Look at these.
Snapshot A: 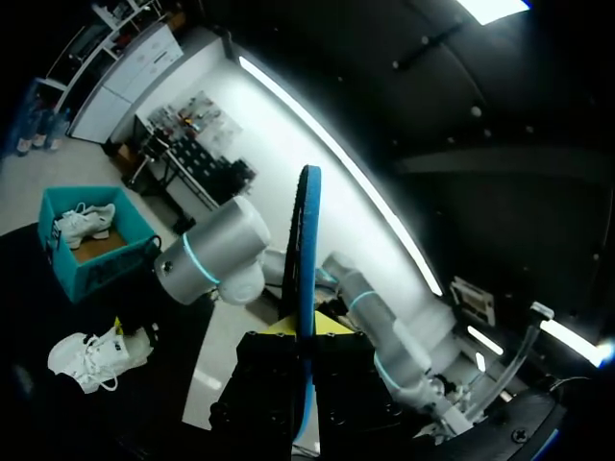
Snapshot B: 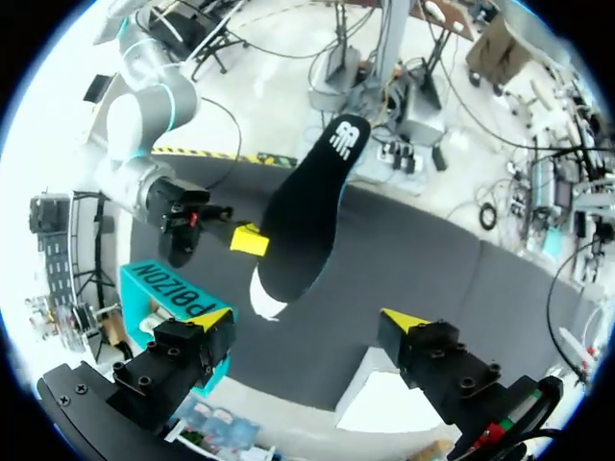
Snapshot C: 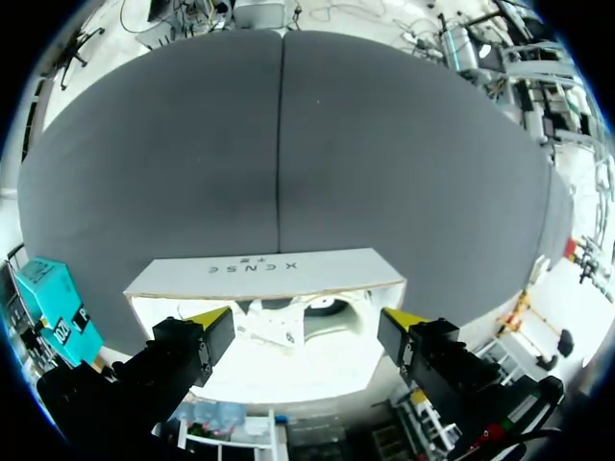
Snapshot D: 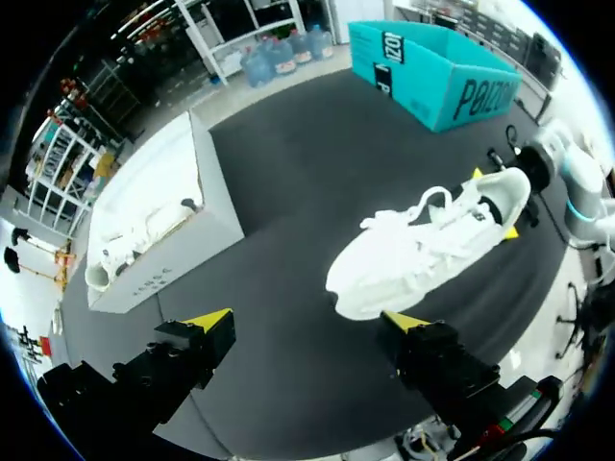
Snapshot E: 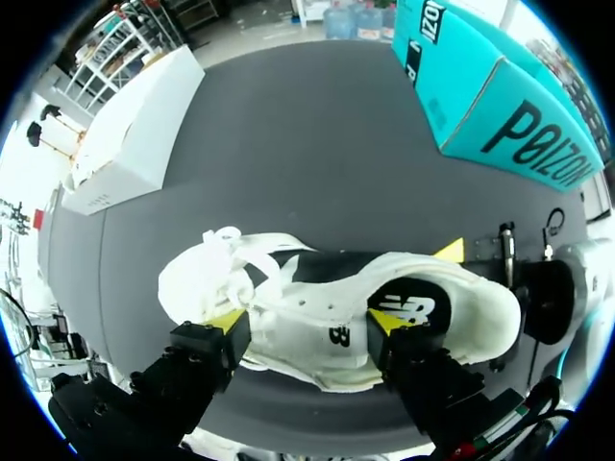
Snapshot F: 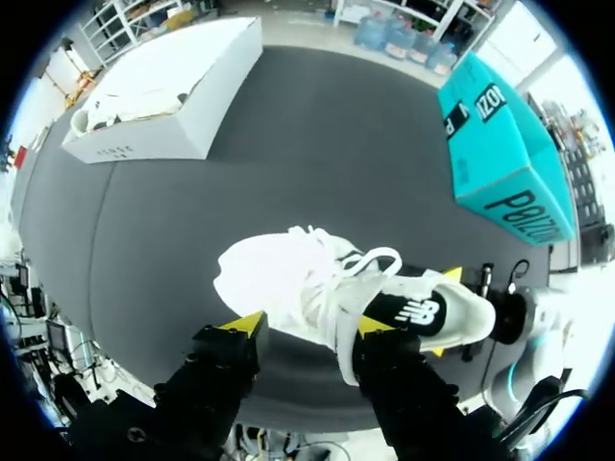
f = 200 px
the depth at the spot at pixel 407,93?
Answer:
0.3 metres
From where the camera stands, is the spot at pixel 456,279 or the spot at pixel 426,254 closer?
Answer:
the spot at pixel 456,279
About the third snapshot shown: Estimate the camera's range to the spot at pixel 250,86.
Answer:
0.2 metres
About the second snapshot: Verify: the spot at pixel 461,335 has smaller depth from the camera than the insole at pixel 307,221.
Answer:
nope
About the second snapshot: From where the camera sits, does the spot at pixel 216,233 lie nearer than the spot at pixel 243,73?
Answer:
yep
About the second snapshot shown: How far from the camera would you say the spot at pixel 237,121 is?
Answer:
1.3 metres
